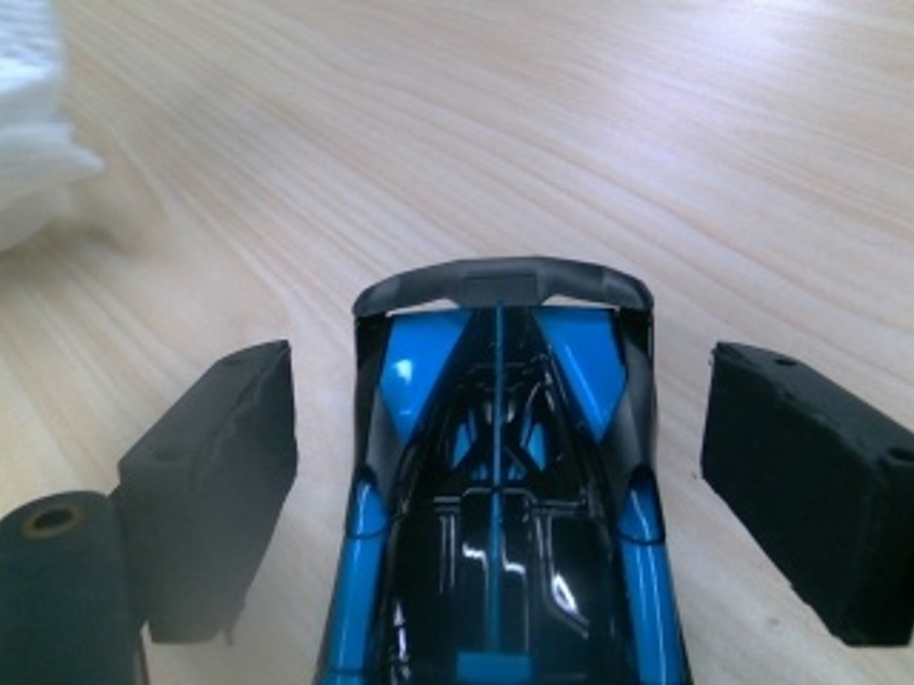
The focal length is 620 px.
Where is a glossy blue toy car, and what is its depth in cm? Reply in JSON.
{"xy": [506, 577], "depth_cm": 10.6}
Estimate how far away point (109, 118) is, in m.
0.277
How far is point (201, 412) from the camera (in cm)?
6.6
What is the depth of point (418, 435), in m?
0.116
